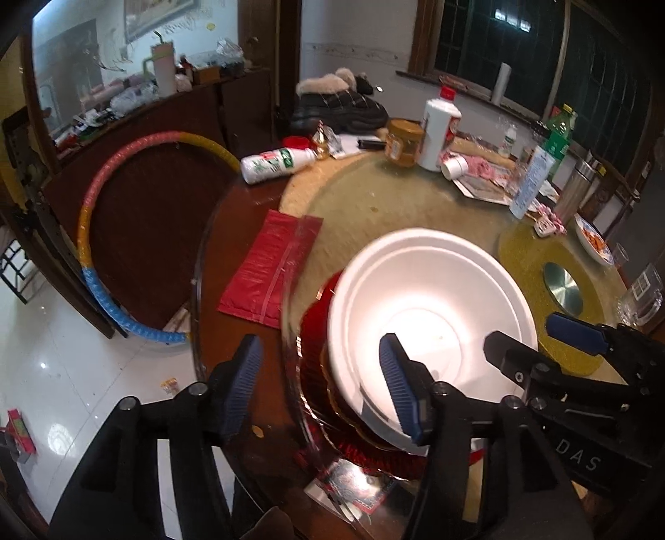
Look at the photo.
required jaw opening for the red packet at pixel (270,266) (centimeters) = 7.4
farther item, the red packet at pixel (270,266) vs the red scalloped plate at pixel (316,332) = red packet
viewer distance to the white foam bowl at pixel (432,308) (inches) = 7.7
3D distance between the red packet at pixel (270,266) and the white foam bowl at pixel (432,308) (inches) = 7.8
